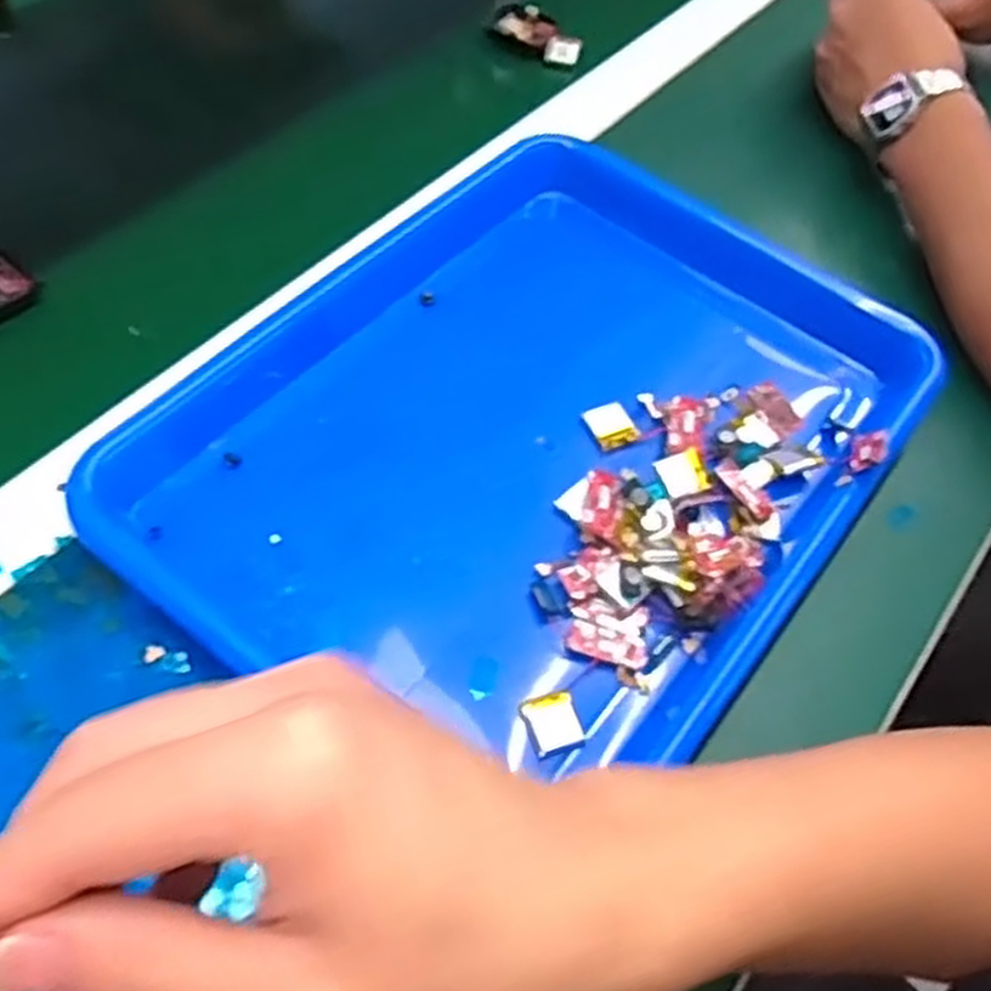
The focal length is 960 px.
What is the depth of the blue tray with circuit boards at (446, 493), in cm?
42.6
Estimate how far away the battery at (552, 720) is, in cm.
35.4
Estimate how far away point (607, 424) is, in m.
0.436
